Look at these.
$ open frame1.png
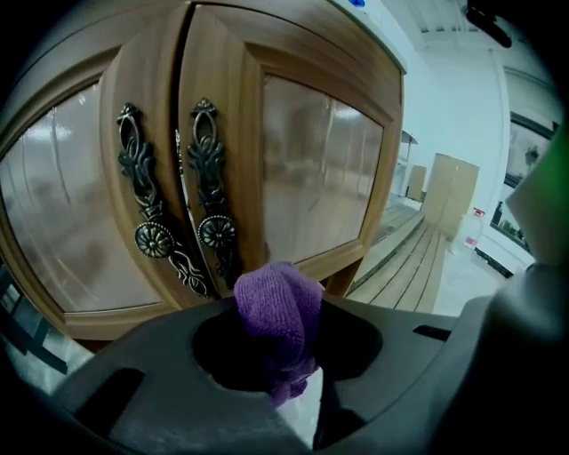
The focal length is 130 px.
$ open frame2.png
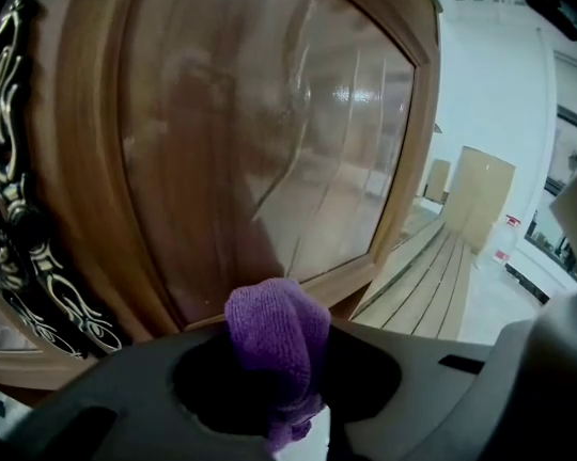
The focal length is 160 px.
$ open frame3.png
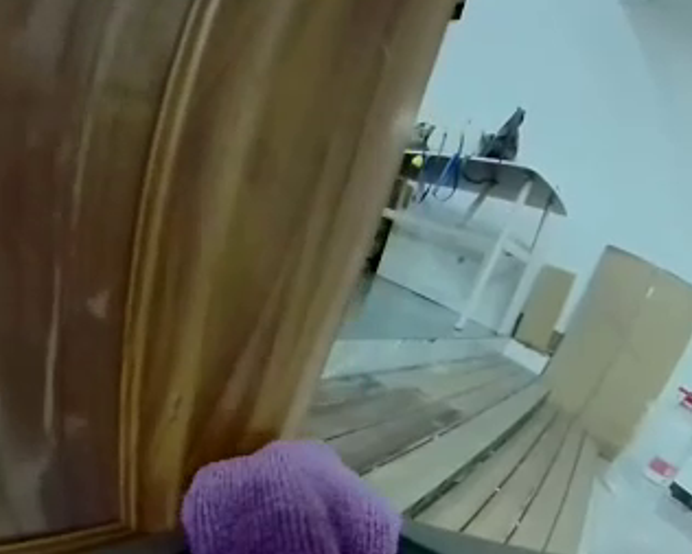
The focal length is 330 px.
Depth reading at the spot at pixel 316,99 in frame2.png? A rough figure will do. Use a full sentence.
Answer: In camera coordinates, the spot at pixel 316,99 in frame2.png has a depth of 3 inches.
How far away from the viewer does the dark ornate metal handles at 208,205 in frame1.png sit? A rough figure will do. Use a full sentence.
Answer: From the lens, the dark ornate metal handles at 208,205 in frame1.png is about 3 inches away.
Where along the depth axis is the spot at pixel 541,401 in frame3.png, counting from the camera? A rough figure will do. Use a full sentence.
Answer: In camera coordinates, the spot at pixel 541,401 in frame3.png has a depth of 55 inches.
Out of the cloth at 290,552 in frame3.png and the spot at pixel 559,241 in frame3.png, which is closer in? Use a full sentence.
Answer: Of the two, the cloth at 290,552 in frame3.png and the spot at pixel 559,241 in frame3.png, the one nearest the camera is the cloth at 290,552 in frame3.png.
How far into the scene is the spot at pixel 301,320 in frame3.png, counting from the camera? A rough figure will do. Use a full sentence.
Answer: The z-distance from the camera to the spot at pixel 301,320 in frame3.png is 4 inches.
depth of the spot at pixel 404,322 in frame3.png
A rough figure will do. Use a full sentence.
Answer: The spot at pixel 404,322 in frame3.png lies at roughly 47 inches from the camera.
